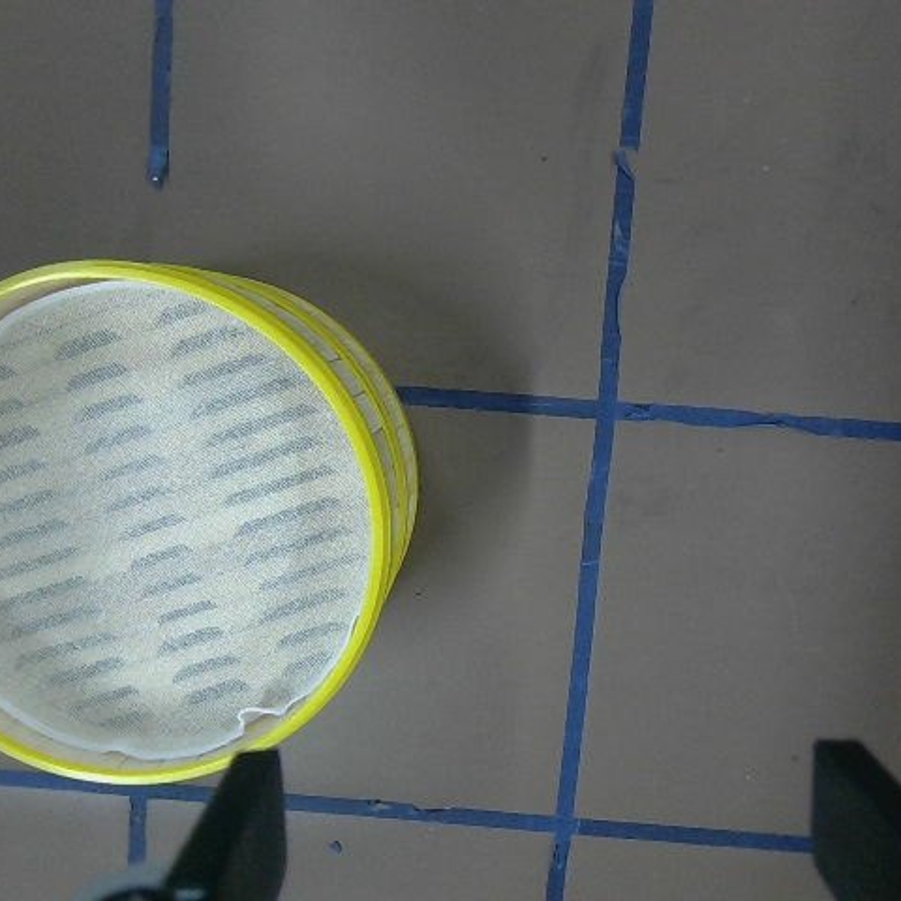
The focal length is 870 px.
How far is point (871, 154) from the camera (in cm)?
44.5
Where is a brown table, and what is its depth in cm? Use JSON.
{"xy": [811, 226], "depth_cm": 45.0}
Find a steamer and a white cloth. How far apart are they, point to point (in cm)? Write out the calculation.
Steamer: at (393, 490), depth ≈ 38.1 cm
White cloth: at (81, 562), depth ≈ 39.4 cm
Gap in the image plane ≈ 14.5 cm
Depth gap = 39.4 − 38.1 = 1.3 cm
Distance = √(gap in the image plane² + depth gap²) = √(14.5² + 1.3²) = 14.6 cm
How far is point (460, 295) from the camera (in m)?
0.46
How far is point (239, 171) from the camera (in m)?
0.45
